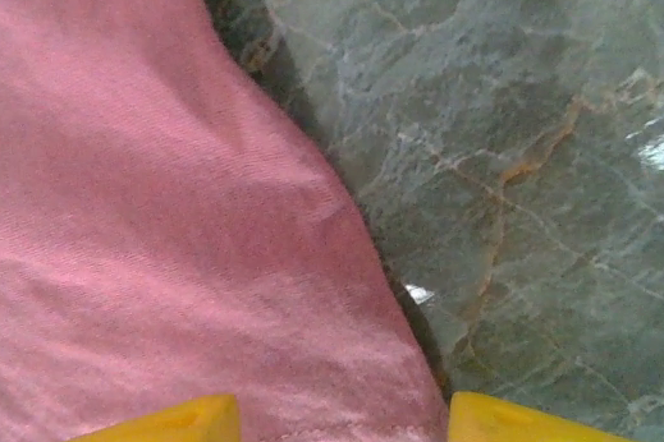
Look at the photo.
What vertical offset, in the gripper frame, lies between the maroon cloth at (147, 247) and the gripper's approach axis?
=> up 2.8 cm
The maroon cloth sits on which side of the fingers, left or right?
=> left
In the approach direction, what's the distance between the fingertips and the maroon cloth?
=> ~1.5 cm
